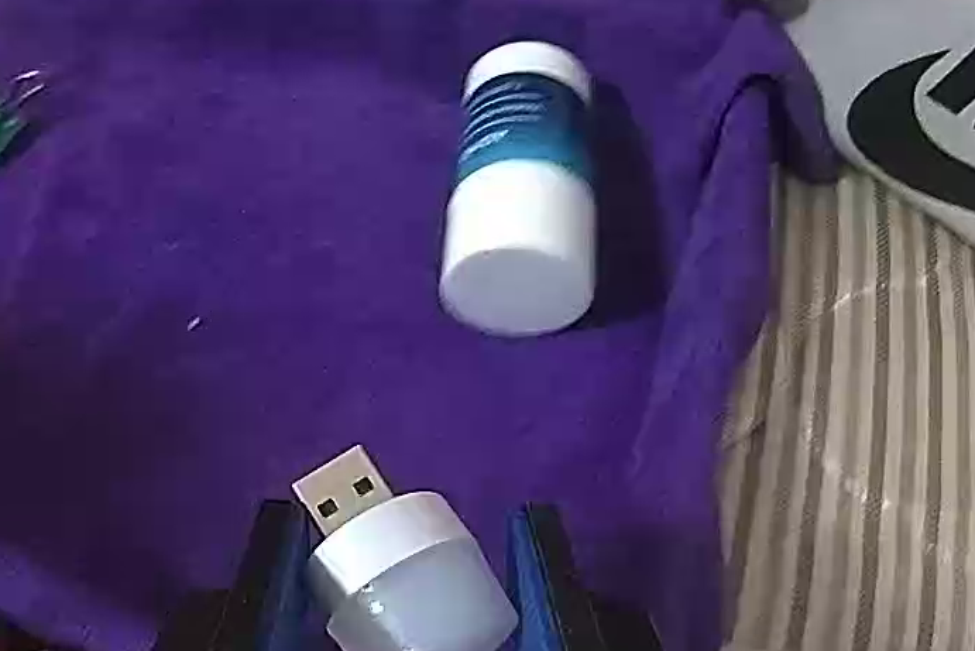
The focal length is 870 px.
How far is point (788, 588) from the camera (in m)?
0.17
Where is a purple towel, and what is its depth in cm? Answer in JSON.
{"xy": [50, 374], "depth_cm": 23.2}
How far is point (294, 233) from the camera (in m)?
0.25
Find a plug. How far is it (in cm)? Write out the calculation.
Location: (409, 592)
Opposite edges: (326, 610), (465, 527)
Size in pixels = √((465 - 326)² + (610 - 527)²) = 162 px
True size ≈ 2.1 cm
Distance = focal length × true size / size in pixels = 870 × 2.1 / 162 = 11.3 cm
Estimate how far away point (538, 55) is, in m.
0.23
